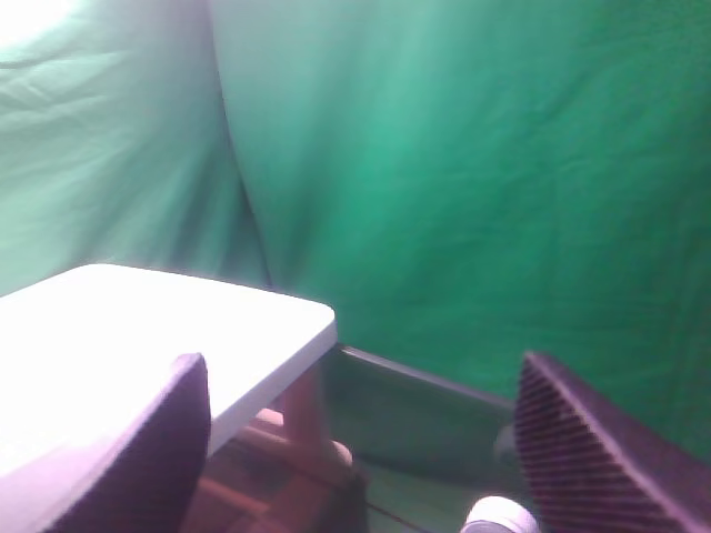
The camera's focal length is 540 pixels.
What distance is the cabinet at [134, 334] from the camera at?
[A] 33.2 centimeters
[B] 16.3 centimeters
[A]
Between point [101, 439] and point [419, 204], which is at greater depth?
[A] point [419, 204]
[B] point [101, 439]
[A]
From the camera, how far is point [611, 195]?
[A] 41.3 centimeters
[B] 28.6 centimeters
[A]
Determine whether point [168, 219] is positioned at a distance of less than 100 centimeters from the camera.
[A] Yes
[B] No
[A]
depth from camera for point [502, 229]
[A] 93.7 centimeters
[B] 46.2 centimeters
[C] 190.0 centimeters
[B]
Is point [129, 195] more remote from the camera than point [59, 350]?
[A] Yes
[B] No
[A]
